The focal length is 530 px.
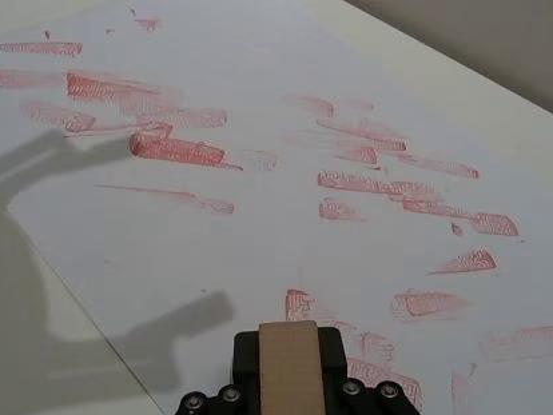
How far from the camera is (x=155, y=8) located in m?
0.270

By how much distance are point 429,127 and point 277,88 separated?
7.6 centimetres

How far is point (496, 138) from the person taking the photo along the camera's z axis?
25.9 cm

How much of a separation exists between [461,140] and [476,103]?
0.030 m

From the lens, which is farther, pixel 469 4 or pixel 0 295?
pixel 469 4

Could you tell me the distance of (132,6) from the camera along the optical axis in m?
0.269

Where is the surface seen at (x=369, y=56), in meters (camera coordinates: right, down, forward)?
(0.048, -0.079, 0.275)

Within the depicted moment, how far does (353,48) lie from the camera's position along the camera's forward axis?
0.277 meters

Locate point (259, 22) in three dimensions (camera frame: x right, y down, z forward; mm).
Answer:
(-9, -97, 275)

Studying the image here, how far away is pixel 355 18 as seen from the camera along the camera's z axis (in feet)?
0.959

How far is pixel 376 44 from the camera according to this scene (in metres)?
0.282

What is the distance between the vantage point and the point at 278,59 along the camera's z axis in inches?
10.36

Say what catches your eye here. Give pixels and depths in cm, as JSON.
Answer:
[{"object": "wooden stamp", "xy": [291, 390], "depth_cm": 14.2}]

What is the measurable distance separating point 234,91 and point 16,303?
133 millimetres

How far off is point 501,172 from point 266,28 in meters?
0.137

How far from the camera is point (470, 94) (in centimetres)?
27.3

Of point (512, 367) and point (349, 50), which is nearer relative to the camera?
point (512, 367)

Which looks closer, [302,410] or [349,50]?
[302,410]
